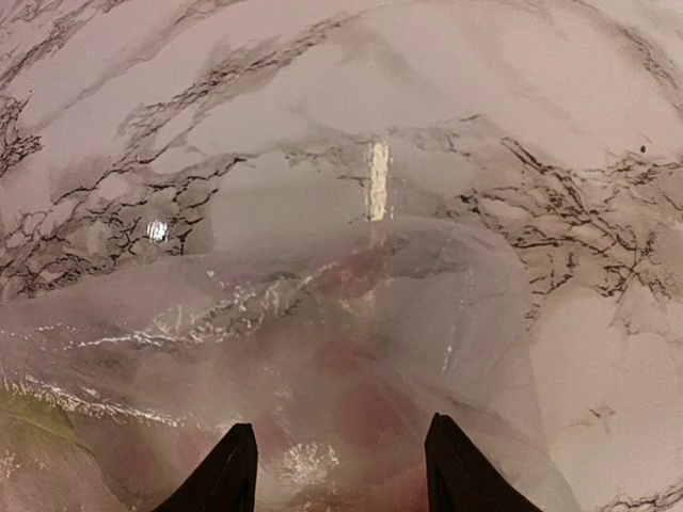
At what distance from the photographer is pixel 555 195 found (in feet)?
0.400

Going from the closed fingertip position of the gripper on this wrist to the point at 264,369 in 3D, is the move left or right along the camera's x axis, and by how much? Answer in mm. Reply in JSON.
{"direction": "left", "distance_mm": 28}

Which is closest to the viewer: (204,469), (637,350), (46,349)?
(204,469)

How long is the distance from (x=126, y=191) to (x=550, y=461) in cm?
22.0

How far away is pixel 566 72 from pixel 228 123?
0.150 metres

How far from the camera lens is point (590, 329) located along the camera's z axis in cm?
11.5

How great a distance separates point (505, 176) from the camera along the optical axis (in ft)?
0.414

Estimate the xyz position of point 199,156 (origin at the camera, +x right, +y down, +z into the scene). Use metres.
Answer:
(-0.059, -0.042, 0.149)

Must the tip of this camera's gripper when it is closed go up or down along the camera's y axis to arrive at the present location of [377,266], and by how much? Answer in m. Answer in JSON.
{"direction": "up", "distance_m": 0.047}

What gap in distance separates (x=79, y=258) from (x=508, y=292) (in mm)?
197

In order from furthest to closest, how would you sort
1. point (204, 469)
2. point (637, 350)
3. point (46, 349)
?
point (46, 349) > point (637, 350) > point (204, 469)

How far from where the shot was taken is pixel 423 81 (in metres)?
0.135

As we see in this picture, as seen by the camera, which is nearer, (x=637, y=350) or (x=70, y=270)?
(x=637, y=350)

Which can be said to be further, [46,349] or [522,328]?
[46,349]

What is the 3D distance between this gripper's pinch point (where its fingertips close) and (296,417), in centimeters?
3.6

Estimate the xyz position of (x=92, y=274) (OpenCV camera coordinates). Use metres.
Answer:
(-0.119, 0.011, 0.155)

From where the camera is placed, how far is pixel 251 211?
14.2 centimetres

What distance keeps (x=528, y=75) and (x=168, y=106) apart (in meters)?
0.164

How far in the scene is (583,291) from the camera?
0.117m

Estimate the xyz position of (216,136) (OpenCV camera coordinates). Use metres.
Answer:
(-0.051, -0.051, 0.149)

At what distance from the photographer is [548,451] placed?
11.3 centimetres

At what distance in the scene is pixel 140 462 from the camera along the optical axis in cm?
12.8

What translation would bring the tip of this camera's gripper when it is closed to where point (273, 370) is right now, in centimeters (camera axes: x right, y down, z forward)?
(-2.4, -0.8, 3.7)

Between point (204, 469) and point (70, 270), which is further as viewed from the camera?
point (70, 270)

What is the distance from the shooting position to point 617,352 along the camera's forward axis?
11.2 cm

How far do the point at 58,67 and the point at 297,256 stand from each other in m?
0.221

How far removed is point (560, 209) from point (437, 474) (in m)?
0.103
